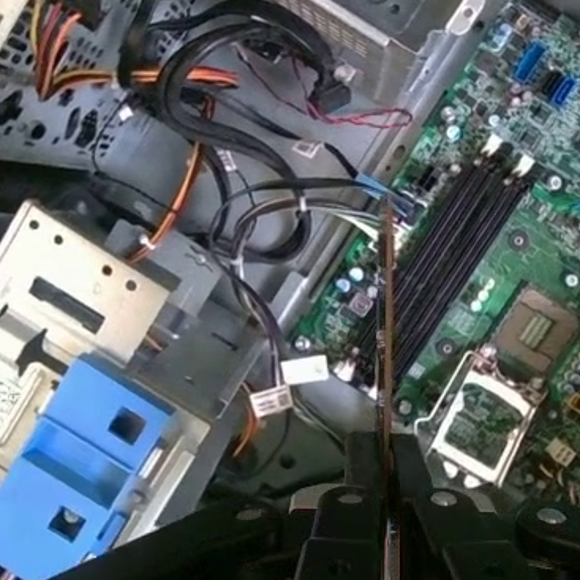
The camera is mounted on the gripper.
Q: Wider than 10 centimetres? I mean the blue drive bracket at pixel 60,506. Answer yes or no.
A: No
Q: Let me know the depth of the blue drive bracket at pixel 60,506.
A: 8.6 inches
